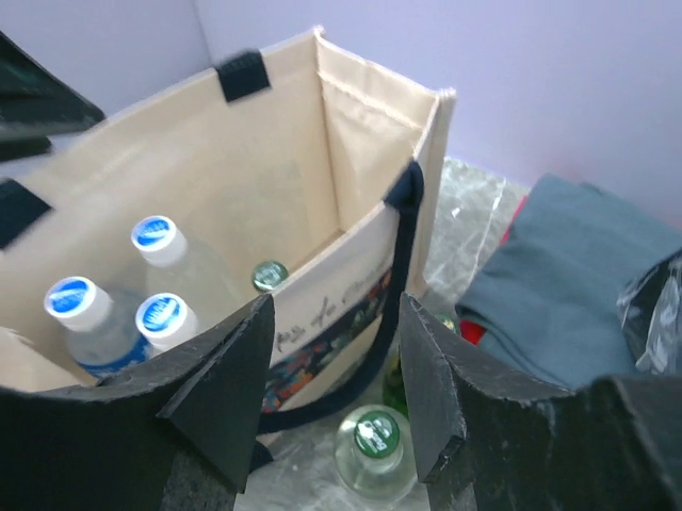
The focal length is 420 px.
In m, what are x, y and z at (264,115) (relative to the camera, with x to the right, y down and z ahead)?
(-0.071, -0.116, 0.353)

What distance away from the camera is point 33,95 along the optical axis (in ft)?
0.85

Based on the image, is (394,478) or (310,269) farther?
(394,478)

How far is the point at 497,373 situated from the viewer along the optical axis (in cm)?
7.9

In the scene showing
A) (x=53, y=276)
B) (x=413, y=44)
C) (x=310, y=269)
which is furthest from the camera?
(x=413, y=44)

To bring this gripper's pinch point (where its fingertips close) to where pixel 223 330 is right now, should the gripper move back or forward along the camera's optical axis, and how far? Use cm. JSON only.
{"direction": "back", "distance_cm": 4.2}

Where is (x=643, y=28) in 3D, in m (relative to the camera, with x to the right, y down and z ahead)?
(0.274, -0.210, 0.387)

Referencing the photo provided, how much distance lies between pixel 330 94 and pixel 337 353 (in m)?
0.23

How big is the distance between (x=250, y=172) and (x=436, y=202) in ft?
0.56

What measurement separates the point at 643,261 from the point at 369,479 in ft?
1.17

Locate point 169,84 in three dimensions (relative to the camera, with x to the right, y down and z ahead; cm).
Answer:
(-32.0, -30.1, 74.2)

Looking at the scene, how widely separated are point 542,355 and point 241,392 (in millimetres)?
357

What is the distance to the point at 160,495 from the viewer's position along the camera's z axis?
70mm

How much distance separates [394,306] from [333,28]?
0.46 metres

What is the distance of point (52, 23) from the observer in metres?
0.56

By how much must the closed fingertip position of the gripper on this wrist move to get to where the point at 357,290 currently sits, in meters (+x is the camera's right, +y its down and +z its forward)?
(0.011, 0.007, 0.145)

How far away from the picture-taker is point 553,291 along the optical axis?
1.403ft

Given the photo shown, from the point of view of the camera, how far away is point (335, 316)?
0.979ft

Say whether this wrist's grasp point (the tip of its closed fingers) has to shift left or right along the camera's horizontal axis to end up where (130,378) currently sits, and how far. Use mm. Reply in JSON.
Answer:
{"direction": "left", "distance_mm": 35}

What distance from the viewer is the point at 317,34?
1.084 ft

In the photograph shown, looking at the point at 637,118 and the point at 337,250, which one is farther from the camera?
the point at 637,118

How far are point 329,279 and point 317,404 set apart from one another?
0.370ft

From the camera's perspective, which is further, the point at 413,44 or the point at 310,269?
the point at 413,44

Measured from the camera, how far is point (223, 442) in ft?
0.31

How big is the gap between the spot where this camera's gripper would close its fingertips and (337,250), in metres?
0.07

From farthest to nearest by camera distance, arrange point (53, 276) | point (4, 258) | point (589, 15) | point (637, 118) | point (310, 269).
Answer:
point (637, 118)
point (589, 15)
point (53, 276)
point (4, 258)
point (310, 269)

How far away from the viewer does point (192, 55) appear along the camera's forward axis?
2.482ft
